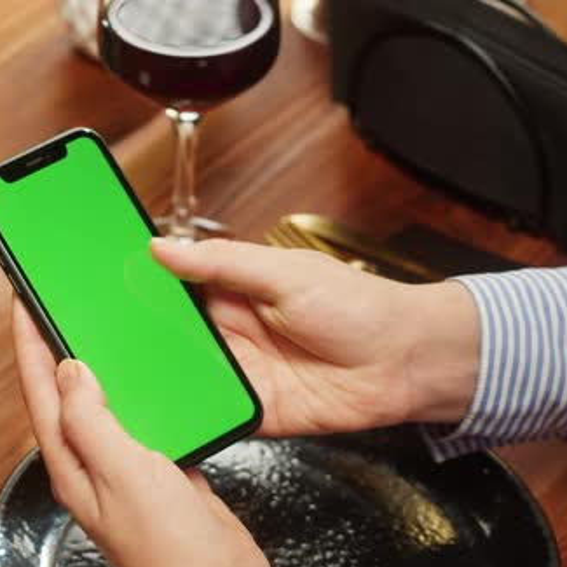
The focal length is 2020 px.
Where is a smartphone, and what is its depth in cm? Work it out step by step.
Pixel: (112, 297)
Opposite edges: (14, 157), (224, 447)
Size in pixels = √((224 − 14)² + (447 − 157)²) = 358 px
True size ≈ 15.3 cm
Distance = focal length × true size / size in pixels = 2020 × 15.3 / 358 = 86.3 cm
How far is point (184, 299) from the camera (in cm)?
88.3
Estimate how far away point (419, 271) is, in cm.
96.3
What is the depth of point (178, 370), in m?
0.866
